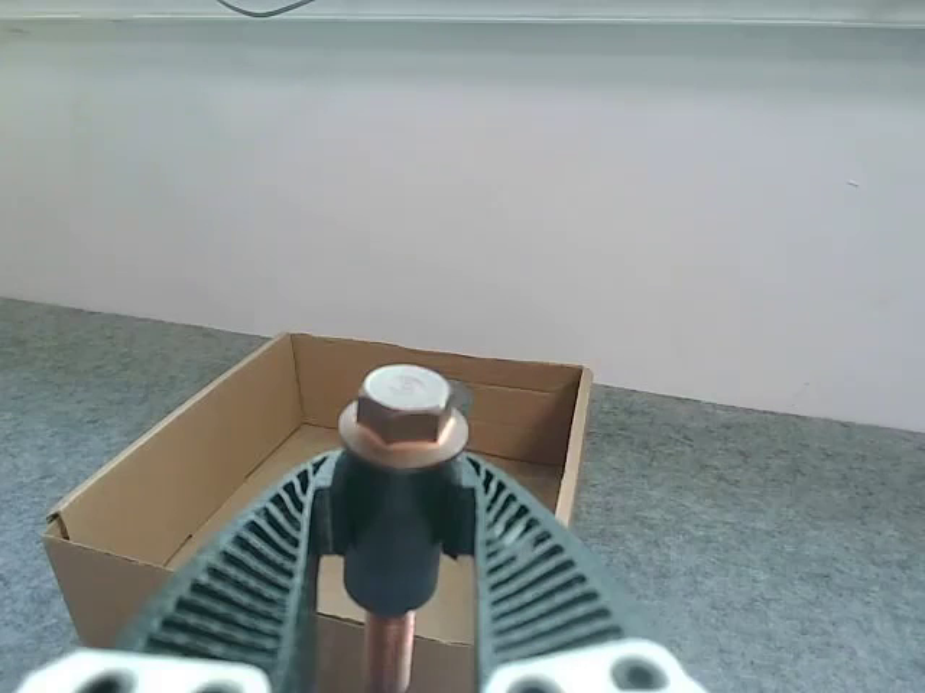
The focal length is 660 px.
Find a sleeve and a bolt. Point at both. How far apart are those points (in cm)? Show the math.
Sleeve: at (392, 556), depth ~ 11.5 cm
Bolt: at (403, 403), depth ~ 10.6 cm
Gap across the image ~ 2.8 cm
Depth gap = 11.5 - 10.6 = 0.9 cm
Distance = sqrt(gap across the image**2 + depth gap**2) = sqrt(2.8**2 + 0.9**2) = 2.9 cm
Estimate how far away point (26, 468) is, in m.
0.386
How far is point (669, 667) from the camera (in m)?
0.075
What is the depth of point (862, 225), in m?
0.384
